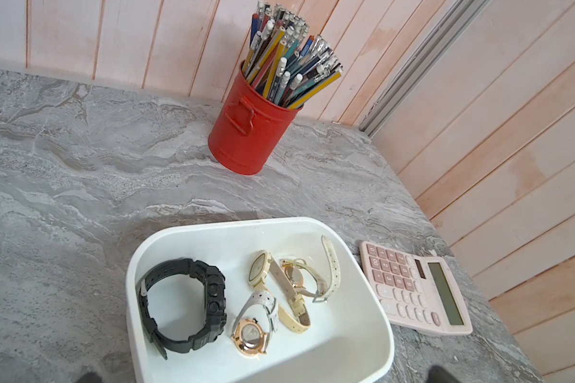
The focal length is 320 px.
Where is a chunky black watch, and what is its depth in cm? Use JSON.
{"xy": [201, 271], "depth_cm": 29.2}
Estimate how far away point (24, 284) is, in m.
0.251
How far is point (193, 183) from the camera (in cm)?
39.9
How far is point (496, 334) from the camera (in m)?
0.527
